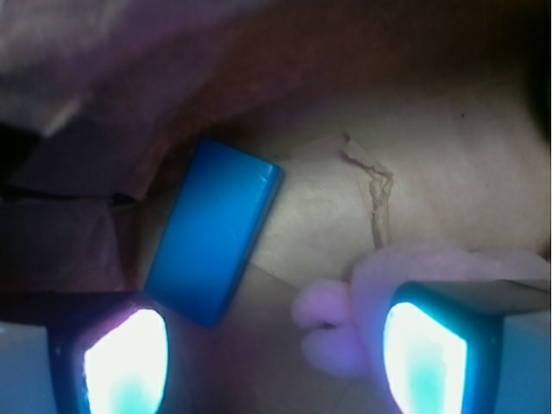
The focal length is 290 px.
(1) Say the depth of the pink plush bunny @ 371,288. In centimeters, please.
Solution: 8.7
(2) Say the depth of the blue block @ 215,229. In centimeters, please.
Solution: 10.5
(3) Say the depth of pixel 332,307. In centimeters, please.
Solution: 9.1
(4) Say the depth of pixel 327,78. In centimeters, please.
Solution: 10.7
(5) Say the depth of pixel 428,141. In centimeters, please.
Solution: 10.4
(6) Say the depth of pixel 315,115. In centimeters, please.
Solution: 11.3
